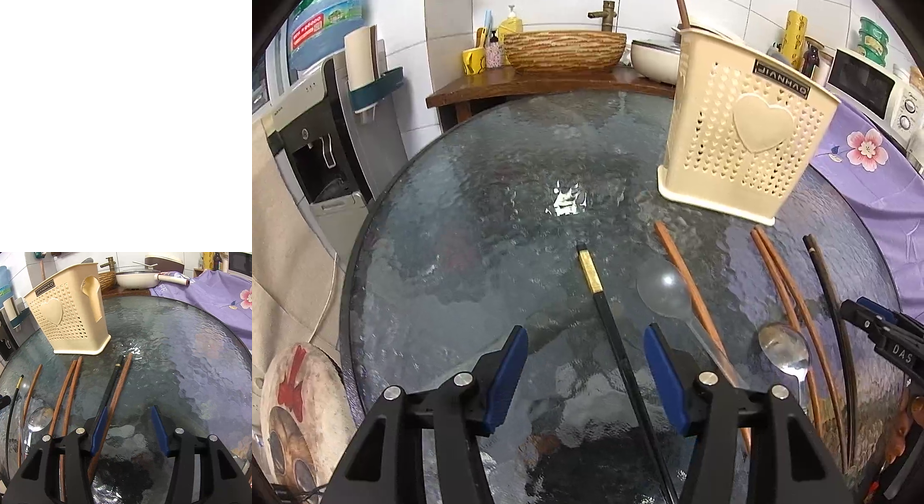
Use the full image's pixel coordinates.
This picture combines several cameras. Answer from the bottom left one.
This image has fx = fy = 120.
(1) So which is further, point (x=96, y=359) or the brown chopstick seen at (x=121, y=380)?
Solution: point (x=96, y=359)
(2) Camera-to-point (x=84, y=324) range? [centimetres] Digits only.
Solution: 16.2
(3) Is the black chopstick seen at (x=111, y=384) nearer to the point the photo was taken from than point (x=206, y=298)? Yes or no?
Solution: yes
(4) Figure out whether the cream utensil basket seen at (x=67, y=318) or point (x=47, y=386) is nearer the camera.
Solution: cream utensil basket seen at (x=67, y=318)
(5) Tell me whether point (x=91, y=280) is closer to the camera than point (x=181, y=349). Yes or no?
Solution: yes
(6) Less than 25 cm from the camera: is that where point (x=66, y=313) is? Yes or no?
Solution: yes
